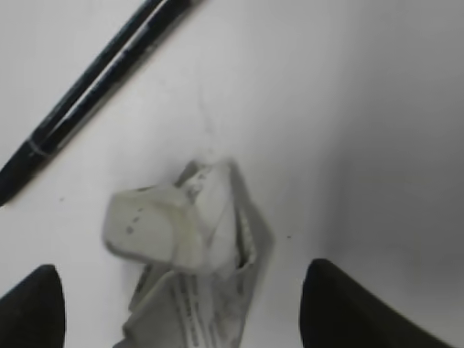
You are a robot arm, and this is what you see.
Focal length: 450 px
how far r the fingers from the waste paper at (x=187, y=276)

Roughly 0.7 cm

